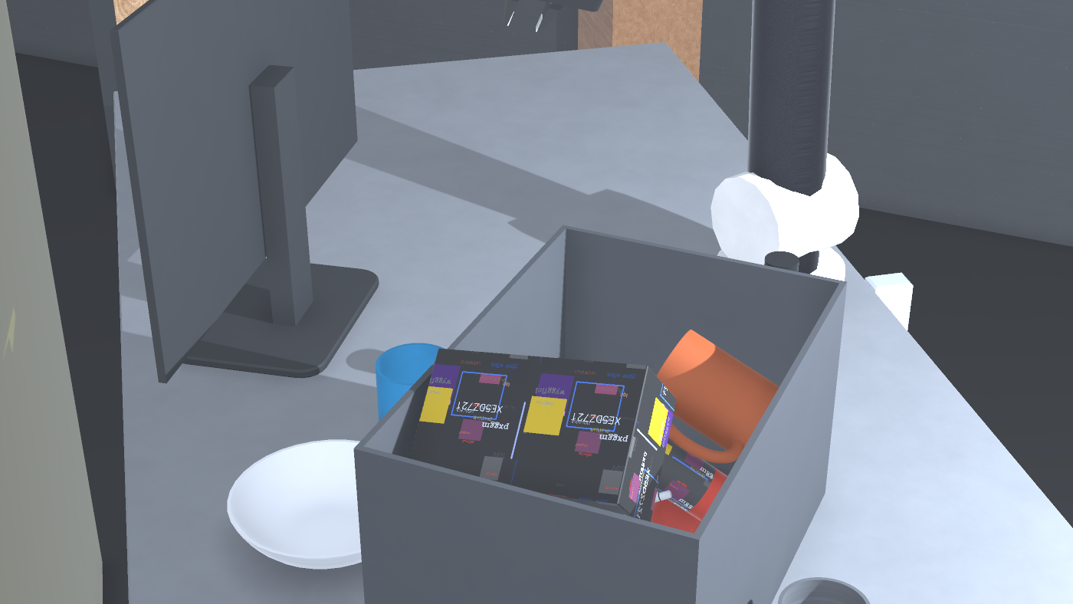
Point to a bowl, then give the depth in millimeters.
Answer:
(301, 505), 1470 millimeters

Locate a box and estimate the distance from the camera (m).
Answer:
[549, 426], 1.181 m

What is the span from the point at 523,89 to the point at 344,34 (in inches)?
19.48

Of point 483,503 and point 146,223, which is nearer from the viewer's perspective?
point 483,503

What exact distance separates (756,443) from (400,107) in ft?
3.90

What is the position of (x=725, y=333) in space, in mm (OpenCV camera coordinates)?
(167, 28, 1450)

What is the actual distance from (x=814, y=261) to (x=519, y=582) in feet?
2.38

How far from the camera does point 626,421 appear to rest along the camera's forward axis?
1159mm

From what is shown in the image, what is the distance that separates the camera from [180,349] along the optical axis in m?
1.51

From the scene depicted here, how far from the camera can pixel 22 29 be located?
4.66 meters

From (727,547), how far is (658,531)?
93mm

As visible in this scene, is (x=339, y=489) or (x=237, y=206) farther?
(x=237, y=206)

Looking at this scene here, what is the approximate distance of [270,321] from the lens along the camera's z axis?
1741 millimetres

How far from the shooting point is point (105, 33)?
12.173ft

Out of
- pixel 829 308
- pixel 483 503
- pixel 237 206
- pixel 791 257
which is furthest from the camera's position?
pixel 237 206

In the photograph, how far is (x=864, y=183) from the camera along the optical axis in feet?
12.47

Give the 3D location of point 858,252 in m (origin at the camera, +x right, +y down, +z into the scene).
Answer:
(0.713, -0.110, 3.642)

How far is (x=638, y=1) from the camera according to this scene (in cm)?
359.8

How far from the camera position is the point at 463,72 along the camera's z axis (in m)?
2.37
